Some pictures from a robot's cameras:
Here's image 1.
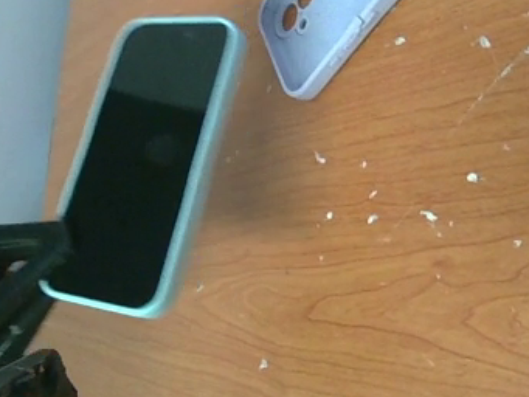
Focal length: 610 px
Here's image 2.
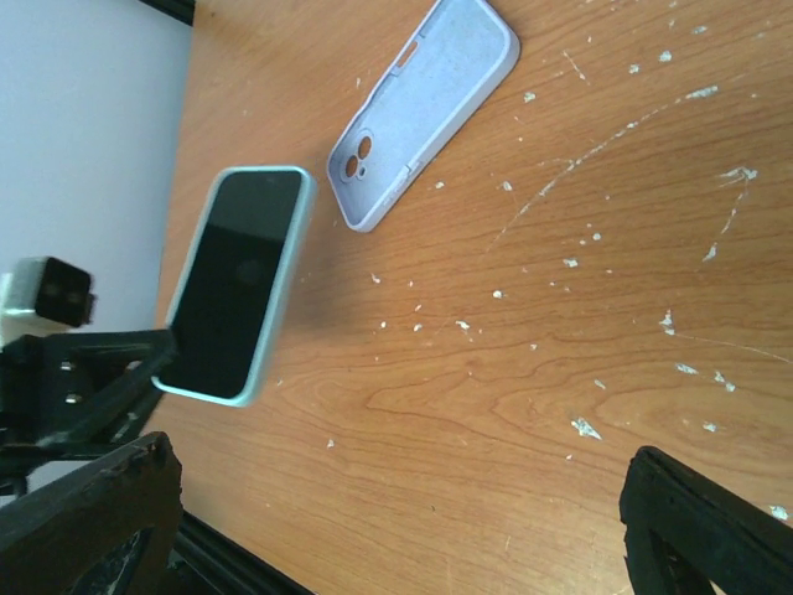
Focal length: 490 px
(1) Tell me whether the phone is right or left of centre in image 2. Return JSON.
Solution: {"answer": "left"}
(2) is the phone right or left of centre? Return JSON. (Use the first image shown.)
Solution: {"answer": "left"}
